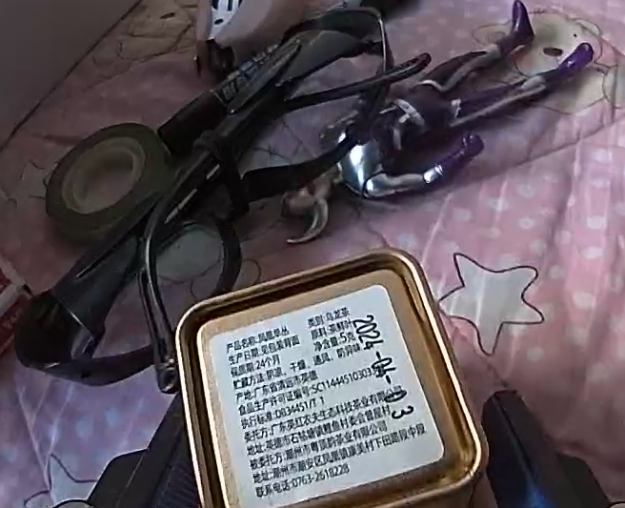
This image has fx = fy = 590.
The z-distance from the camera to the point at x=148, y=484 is 3.4 inches.
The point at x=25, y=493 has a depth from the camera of 5.7 inches.
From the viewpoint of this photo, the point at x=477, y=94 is 7.0 inches away.
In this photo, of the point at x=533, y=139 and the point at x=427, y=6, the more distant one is the point at x=427, y=6.
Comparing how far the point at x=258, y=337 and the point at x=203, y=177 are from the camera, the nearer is the point at x=258, y=337.
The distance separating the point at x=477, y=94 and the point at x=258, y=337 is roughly 4.6 inches.
